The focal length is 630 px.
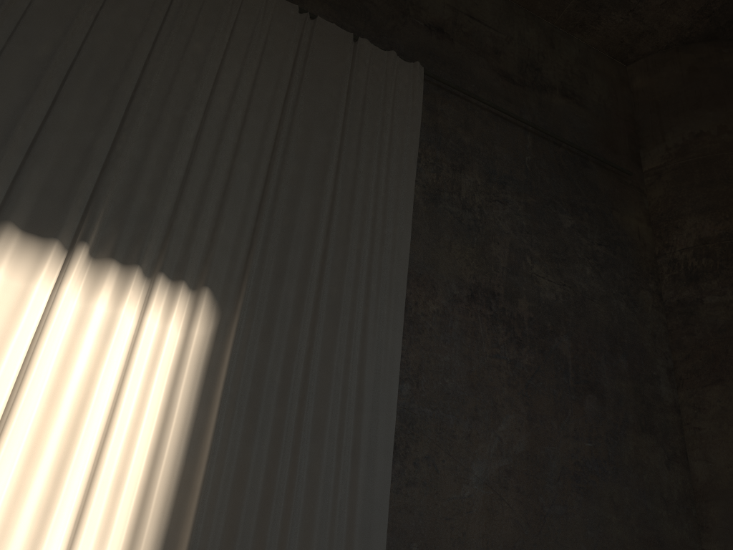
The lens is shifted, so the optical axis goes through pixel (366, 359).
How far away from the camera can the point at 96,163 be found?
552cm

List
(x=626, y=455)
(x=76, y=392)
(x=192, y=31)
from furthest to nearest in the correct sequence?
(x=626, y=455) → (x=192, y=31) → (x=76, y=392)

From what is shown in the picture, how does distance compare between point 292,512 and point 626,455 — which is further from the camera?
point 626,455

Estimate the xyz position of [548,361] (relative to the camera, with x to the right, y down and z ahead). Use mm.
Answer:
(2070, 14, 7147)

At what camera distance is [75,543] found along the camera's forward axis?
4.23m

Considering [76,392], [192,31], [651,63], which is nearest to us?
[76,392]

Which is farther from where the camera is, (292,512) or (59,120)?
(59,120)

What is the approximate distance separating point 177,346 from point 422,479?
2483 mm

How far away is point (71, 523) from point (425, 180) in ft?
17.4

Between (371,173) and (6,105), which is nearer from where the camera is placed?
(6,105)

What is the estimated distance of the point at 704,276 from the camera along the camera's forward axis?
8.40 m

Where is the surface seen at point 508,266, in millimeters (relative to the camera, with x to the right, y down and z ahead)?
(1697, -1114, 7512)

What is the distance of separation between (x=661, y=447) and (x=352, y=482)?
4112mm

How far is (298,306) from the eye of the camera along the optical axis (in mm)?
5804

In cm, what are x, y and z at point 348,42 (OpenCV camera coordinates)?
(-22, -388, 768)

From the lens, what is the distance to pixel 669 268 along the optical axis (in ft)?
28.6

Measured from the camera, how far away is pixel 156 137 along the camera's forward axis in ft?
19.3

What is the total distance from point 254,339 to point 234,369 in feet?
1.13

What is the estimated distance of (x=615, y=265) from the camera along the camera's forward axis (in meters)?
8.44

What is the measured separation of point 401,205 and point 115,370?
3578 mm

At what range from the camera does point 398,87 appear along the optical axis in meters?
7.75

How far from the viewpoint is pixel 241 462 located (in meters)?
4.97

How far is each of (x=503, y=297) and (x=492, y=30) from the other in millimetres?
4857
